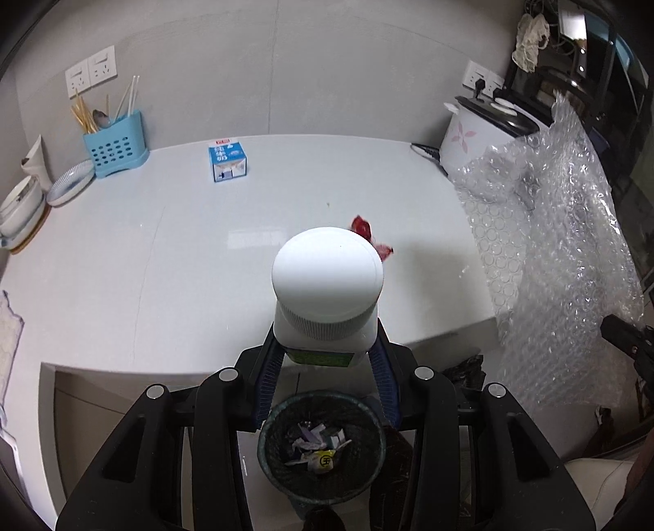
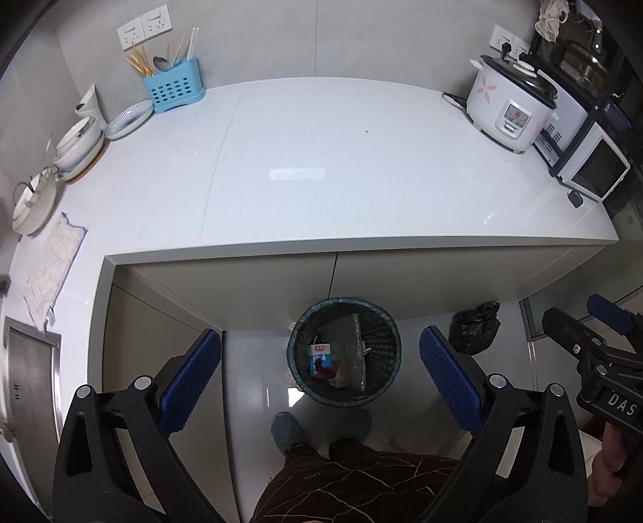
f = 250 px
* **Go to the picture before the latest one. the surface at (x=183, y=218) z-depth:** 356 mm
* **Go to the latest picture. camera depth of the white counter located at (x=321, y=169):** 388 mm
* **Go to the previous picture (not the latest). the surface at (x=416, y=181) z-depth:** 513 mm
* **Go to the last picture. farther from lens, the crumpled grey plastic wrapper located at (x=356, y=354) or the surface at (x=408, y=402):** the surface at (x=408, y=402)
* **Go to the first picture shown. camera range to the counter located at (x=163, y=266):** 297 mm
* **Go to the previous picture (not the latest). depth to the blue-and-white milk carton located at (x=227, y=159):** 400 mm
